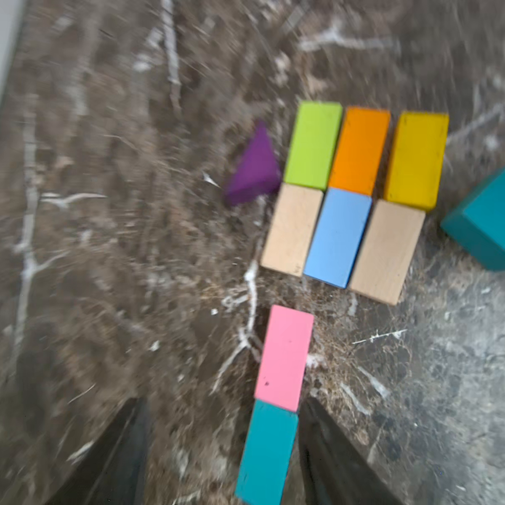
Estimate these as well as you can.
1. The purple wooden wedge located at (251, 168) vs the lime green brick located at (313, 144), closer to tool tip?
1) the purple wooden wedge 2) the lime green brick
1)
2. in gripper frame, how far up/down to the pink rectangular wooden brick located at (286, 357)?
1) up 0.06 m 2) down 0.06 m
2)
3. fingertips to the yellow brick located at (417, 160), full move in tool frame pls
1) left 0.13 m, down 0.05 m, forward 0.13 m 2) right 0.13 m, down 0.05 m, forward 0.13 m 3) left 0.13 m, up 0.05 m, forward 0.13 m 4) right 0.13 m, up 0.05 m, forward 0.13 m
4)
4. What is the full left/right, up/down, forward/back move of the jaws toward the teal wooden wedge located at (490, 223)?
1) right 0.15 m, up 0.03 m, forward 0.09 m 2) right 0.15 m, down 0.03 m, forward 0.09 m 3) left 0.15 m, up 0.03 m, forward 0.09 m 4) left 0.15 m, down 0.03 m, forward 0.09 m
1)
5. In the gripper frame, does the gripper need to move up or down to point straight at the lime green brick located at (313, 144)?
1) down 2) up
2)
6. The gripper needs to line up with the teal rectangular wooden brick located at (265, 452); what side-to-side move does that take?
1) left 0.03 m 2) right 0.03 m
2)
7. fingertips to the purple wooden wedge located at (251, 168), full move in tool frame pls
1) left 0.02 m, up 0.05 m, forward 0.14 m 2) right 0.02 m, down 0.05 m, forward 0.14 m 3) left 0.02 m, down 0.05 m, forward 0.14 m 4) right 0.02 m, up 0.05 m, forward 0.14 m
4)
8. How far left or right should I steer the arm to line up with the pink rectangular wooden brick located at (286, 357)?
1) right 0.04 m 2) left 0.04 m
1)
